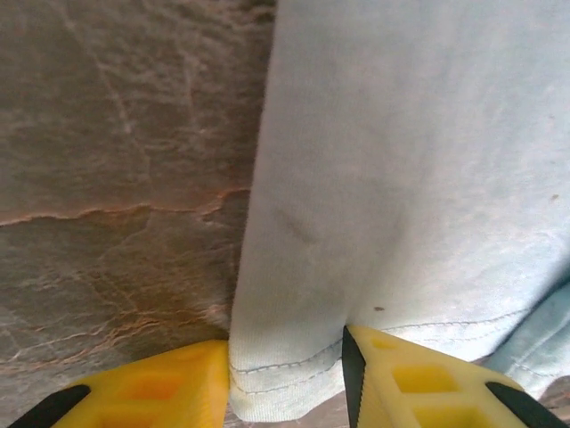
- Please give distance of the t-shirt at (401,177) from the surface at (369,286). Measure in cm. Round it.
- About 3 cm.
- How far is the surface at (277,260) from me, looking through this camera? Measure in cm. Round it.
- About 7 cm.
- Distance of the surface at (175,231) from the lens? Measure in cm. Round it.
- About 7 cm.
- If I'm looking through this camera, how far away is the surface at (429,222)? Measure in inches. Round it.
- About 3 in.
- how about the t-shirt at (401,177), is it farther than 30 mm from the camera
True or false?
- True.
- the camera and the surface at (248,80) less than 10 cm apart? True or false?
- True.
